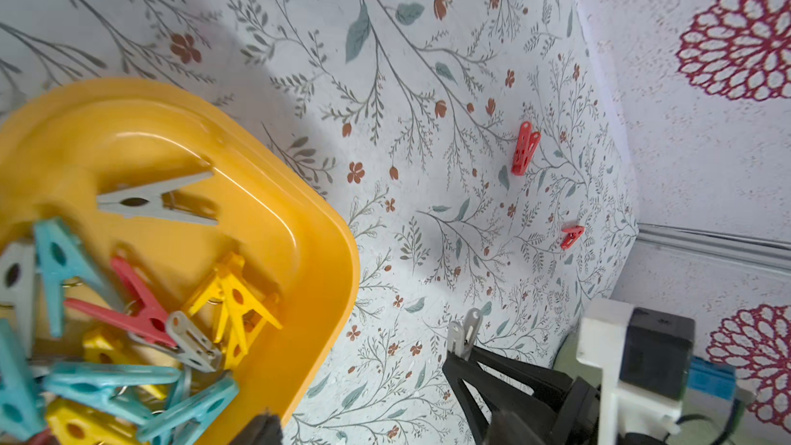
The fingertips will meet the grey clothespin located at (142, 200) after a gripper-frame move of 13.5 cm to the left, 3.2 cm up and 10.4 cm forward.
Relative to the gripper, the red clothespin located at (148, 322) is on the left.
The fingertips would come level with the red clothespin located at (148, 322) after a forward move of 8.1 cm.
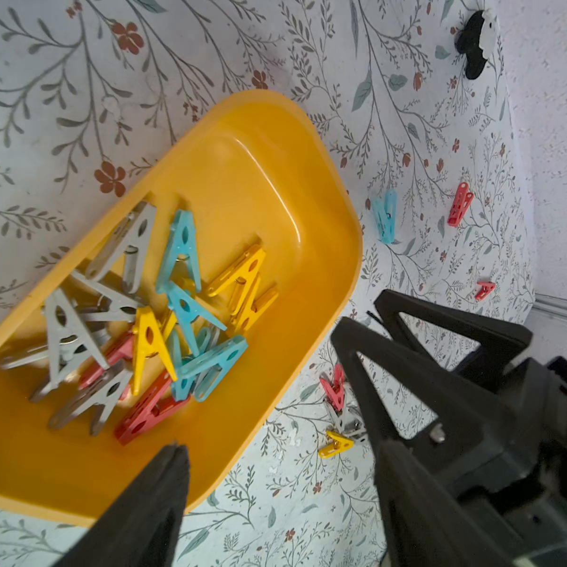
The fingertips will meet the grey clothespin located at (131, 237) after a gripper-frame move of 9.5 cm to the left, 2.4 cm up and 11.9 cm forward.
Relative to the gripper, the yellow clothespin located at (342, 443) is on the right.
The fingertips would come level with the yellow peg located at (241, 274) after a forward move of 16.3 cm.
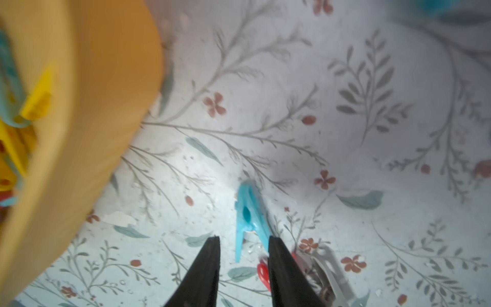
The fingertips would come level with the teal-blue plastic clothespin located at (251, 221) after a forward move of 2.2 cm.
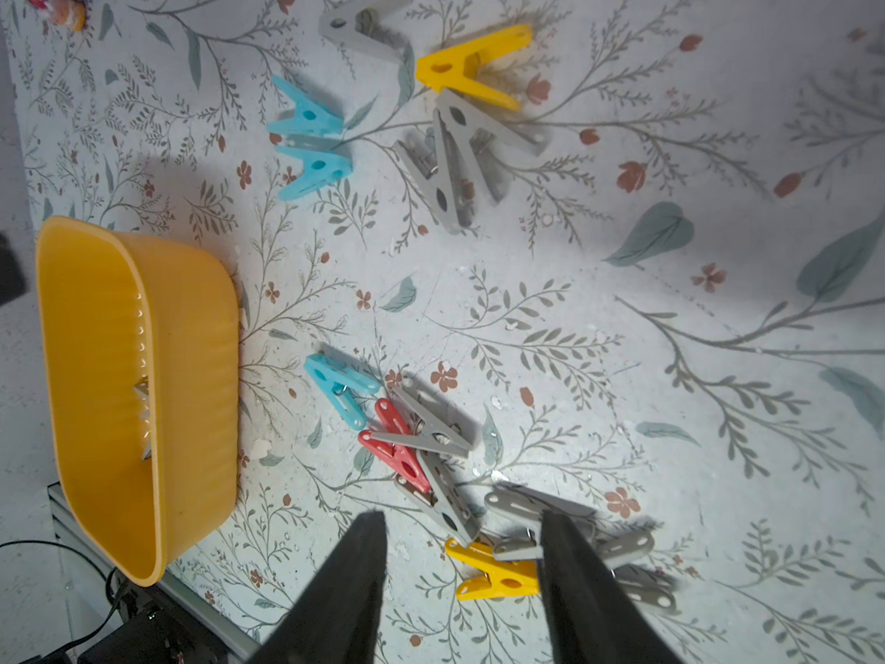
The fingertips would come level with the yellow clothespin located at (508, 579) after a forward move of 6.2 cm.
